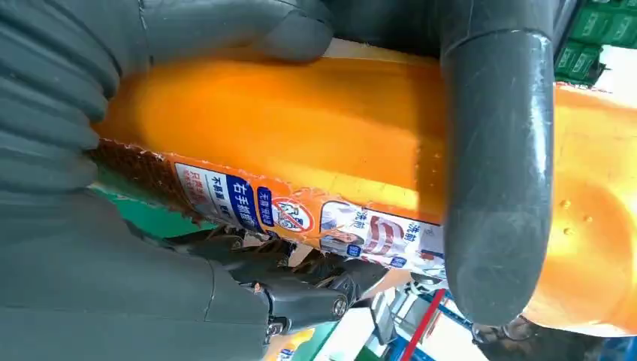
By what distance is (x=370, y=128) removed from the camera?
0.09 meters

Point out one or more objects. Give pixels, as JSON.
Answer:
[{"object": "bottle", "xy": [300, 127]}]

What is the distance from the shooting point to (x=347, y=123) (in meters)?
0.09

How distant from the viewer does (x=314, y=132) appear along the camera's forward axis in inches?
3.65
